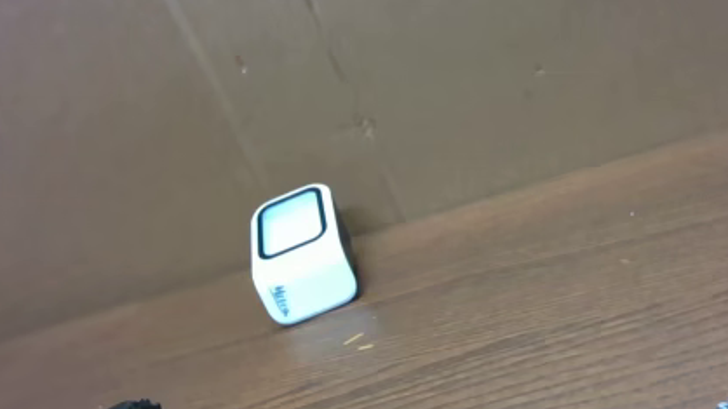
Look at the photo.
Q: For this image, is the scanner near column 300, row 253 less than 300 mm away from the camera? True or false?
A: False
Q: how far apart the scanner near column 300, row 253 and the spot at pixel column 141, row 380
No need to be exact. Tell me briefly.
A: About 210 mm, straight-line.
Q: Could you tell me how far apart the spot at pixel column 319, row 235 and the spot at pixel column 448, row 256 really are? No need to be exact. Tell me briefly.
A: Approximately 126 mm.
